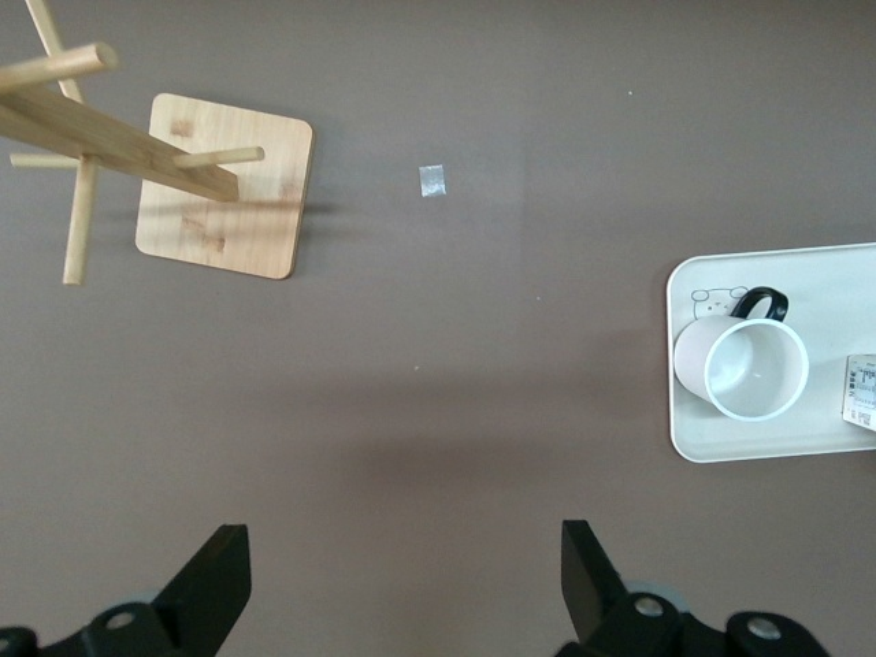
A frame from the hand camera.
(1) What translation, sideways and vertical only, points the jaws at the stand located at (225, 185)?
A) 19.7 cm to the right; 17.4 cm up
B) 19.7 cm to the right; 17.4 cm down
C) 19.7 cm to the left; 17.4 cm up
D) 19.7 cm to the left; 17.4 cm down
Solution: C)
(2) if the hand moves 70 cm straight ahead, does it still fall short of the stand located at (225, 185)
A) Yes
B) No
Solution: B)
